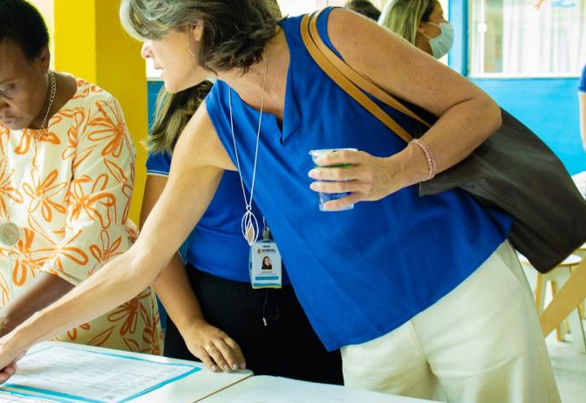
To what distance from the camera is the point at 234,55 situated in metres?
1.59

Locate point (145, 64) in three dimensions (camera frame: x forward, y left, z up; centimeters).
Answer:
(343, 55, 51)

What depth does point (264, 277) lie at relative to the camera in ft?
6.19

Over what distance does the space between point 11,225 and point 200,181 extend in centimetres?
46

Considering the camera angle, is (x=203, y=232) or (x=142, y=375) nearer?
(x=142, y=375)

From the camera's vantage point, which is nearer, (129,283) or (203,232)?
(129,283)

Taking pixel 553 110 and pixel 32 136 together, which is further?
pixel 553 110

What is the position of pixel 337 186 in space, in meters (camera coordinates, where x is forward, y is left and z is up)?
(1.40, -0.07, 0.02)

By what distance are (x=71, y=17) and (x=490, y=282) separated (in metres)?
2.08

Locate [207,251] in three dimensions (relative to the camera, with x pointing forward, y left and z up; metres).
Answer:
(2.13, 0.20, -0.12)

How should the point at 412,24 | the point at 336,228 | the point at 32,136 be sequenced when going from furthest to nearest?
1. the point at 412,24
2. the point at 32,136
3. the point at 336,228

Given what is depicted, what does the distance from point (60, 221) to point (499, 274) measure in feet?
2.94

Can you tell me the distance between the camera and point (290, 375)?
2.11m

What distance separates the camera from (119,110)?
2.04 m

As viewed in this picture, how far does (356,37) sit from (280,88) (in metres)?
0.17

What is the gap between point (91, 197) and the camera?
6.26 feet

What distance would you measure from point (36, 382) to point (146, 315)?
0.52m

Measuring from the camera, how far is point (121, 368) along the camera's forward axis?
182 centimetres

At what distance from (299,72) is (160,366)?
0.65m

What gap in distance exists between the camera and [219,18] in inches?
61.6

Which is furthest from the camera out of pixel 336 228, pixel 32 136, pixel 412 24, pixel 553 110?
pixel 553 110

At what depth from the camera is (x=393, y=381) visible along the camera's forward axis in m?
1.74

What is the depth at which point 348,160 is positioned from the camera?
1399 millimetres
